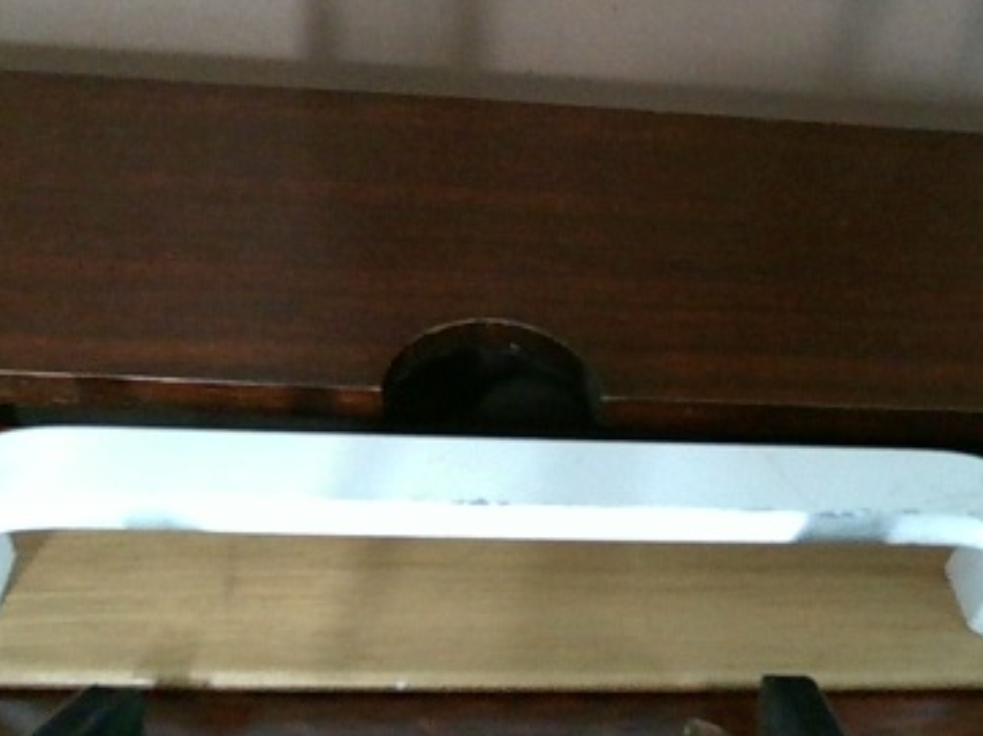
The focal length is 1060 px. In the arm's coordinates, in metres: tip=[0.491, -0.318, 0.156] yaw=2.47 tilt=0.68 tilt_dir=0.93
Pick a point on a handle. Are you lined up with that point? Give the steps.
Handle: at (484, 487)
Spot straight below the gripper: (452, 700)
Gap right in the picture ≈ 0.007 m
Gap up in the picture ≈ 0.041 m
Picture right, in the arm's axes = (cos(yaw), sin(yaw)) = (cos(2.47), sin(2.47)) = (-0.783, 0.622)
Picture up, in the arm's axes = (-sin(yaw), cos(yaw)) = (-0.622, -0.783)
Move = gap right · picture right + gap up · picture up = 0.007 · (-0.783, 0.622) + 0.041 · (-0.622, -0.783) = (-0.031, -0.028) m
Goal = tip + move = (0.491, -0.318) + (-0.031, -0.028) = (0.460, -0.346) m
Length of the move = √((-0.031)² + (-0.028)²) = 0.042 m
Lined up (within 0.02 m)? 0.042 ≥ 0.02, so no
